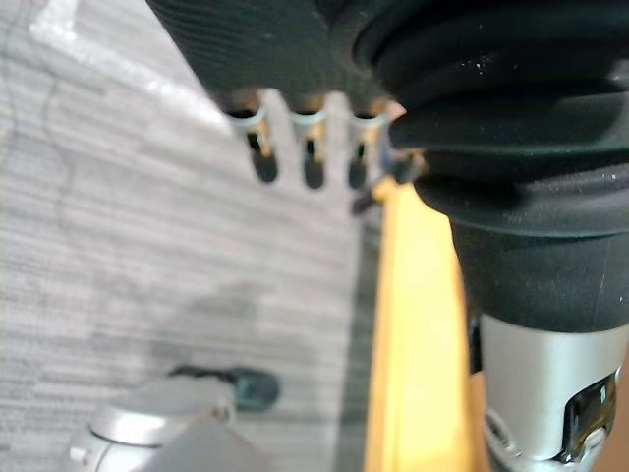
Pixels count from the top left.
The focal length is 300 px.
what's the gap in depth from the surface at 49,285 to the surface at 286,212
Answer in mm. Tell me briefly.
The surface at 286,212 sits 224 mm further back.
What's the camera's distance to the surface at 381,378? Answer in mm. Tell me briefly.
462 mm or so.
From where the camera stands, is the surface at 112,99 or the surface at 529,101 closer? Tell me briefly.
The surface at 529,101 sits closer.
How far does the surface at 194,292 lie from the point of view of this shot? Answer in mm. Tell me briefly.
About 535 mm.
So how far away from us is the surface at 256,259 in this picture? Answer in mm. Tell me briefly.
Maybe 607 mm.
Checking: how far is the surface at 49,285 from the surface at 286,212? Answer in mm. Tell me briefly.
That's roughly 422 mm.
distance from the surface at 529,101 to the surface at 256,259? Answer in mm. Tell me briefly.
587 mm
How far from the surface at 112,99 is the surface at 381,378? Answer in mm. Tell me briefly.
Roughly 690 mm in a straight line.
